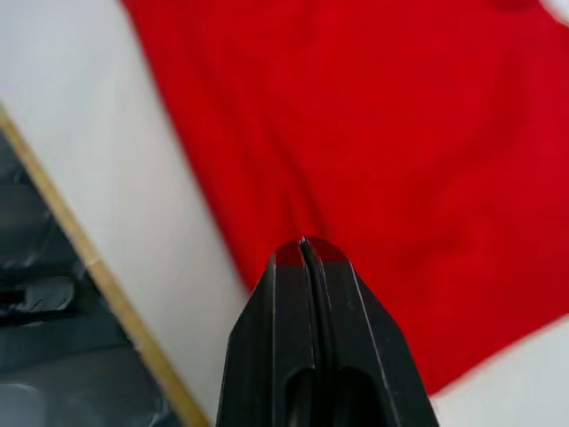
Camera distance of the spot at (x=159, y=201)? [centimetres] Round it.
About 17 cm

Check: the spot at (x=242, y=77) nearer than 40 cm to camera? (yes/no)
Yes

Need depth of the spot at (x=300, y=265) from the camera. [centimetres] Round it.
About 8 cm

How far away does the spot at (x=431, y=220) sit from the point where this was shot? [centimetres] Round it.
About 16 cm

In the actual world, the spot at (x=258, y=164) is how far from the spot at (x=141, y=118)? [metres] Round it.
About 0.07 m

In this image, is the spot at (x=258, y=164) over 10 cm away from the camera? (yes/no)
Yes

